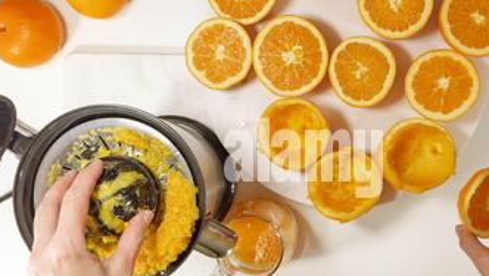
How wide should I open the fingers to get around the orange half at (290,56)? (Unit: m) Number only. 0.075
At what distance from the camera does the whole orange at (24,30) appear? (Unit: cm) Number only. 93.1
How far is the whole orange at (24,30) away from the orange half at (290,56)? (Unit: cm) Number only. 26.4
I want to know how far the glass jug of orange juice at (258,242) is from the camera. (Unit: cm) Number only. 93.8
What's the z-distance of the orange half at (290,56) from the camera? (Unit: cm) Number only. 90.4
